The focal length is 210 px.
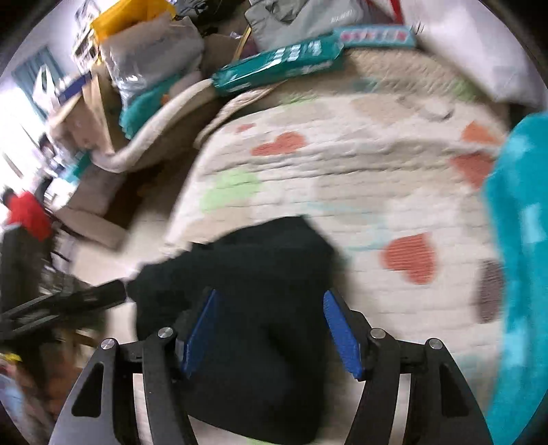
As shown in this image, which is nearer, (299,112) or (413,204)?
(413,204)

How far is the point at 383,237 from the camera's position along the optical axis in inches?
7.97

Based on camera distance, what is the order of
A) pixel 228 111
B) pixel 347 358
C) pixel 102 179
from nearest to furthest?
pixel 347 358, pixel 228 111, pixel 102 179

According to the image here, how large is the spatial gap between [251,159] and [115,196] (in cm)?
106.8

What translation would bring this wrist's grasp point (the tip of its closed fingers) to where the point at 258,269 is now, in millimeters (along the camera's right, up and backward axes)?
(-12, 8, -43)

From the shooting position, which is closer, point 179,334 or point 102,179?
point 179,334

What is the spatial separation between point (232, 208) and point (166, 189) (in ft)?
3.296

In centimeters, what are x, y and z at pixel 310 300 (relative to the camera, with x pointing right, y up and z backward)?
(3.2, -5.2, -16.2)

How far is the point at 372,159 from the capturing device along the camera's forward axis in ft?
0.788

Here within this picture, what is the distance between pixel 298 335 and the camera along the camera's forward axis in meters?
0.149

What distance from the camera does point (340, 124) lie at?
302 mm

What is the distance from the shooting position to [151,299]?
0.165 metres

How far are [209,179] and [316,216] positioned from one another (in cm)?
20.7

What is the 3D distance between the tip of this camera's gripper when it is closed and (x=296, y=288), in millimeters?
41

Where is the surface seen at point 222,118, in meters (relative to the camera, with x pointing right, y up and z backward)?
(-0.120, 0.288, -0.449)

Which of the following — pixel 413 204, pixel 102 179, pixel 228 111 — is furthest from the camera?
pixel 102 179

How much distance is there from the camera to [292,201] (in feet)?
0.865

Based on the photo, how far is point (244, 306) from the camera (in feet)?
0.528

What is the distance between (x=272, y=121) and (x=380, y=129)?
0.207 m

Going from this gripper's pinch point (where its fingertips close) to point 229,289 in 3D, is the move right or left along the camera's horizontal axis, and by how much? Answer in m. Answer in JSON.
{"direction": "left", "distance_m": 0.036}

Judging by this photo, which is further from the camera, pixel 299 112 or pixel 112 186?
pixel 112 186

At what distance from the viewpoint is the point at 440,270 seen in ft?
0.525

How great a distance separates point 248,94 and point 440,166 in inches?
17.18

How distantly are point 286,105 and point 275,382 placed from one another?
18.92 inches

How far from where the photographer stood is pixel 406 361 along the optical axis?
2.37 inches

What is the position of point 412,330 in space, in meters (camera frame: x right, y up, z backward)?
(0.130, -0.087, -0.147)

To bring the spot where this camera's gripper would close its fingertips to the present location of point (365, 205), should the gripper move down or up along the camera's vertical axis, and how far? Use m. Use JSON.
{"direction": "up", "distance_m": 0.072}
